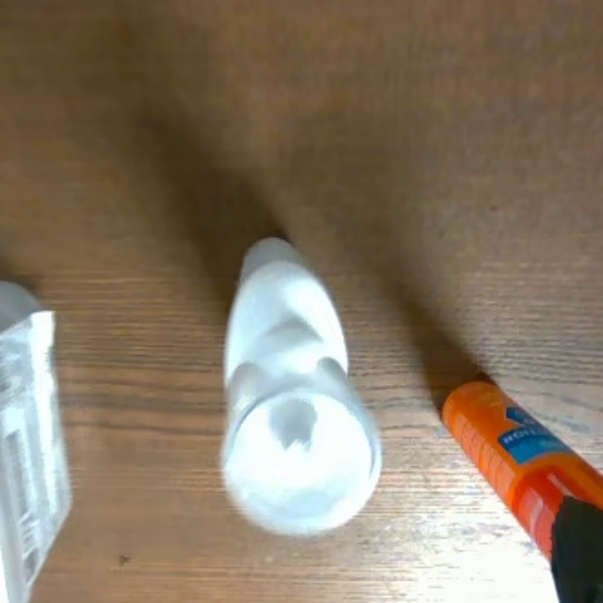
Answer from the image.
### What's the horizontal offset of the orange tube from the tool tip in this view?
0.095 m to the right

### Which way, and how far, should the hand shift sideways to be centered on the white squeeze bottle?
0.018 m to the right

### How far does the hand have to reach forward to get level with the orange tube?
0.075 m

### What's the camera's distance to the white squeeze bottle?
0.132 m

